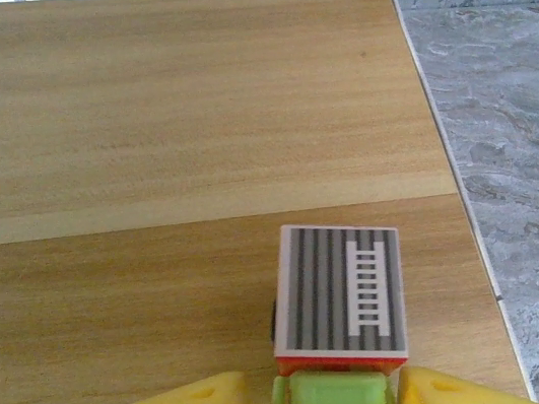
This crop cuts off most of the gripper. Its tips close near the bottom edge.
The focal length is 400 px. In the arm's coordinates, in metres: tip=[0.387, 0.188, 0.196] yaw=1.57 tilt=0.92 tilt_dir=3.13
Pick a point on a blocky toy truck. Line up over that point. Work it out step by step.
Blocky toy truck: pixel (341, 310)
Where the gripper would land: (323, 389)
Error right in the picture ~ 0.004 m
Error up in the picture ~ 0.013 m
Picture right, in the arm's axes = (cos(yaw), sin(yaw)) = (cos(1.57), sin(1.57)) = (0.001, 1.000)
Picture up, in the arm's axes = (-sin(yaw), cos(yaw)) = (-1.000, 0.001)
Move = error right * picture right + error up * picture up = 0.004 * (0.001, 1.000) + 0.013 * (-1.000, 0.001) = (-0.013, 0.004) m
New position = tip + move = (0.387, 0.188) + (-0.013, 0.004) = (0.374, 0.192) m
Distance to move = sqrt((-0.013)**2 + 0.004**2) = 0.014 m
Lined up before the move (within 0.02 m)? 0.014 < 0.02, so yes
